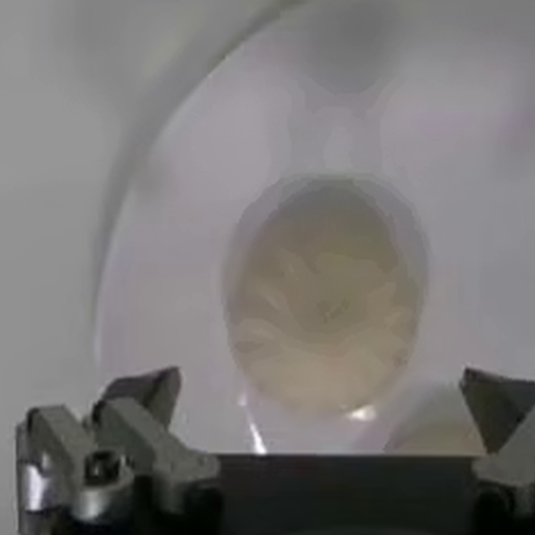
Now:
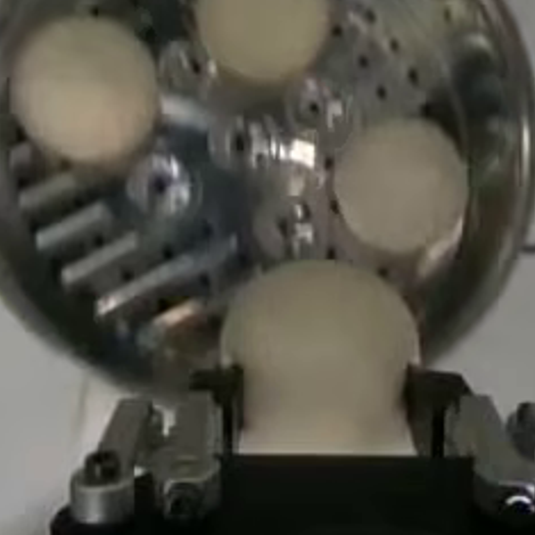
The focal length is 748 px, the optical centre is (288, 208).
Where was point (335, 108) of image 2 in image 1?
out of view
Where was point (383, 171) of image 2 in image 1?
out of view
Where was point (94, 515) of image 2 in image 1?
on the gripper
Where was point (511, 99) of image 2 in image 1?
out of view
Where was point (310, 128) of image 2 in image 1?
out of view
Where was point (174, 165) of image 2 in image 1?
out of view
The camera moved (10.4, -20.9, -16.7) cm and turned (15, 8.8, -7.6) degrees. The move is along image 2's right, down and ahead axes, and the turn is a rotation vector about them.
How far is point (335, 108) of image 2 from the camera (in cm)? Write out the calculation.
Match in image 1: out of view, so can't triangulate
Depth: about 43.8 cm
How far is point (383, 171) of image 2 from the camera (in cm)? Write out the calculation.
Match in image 1: out of view, so can't triangulate
Depth: about 39.9 cm
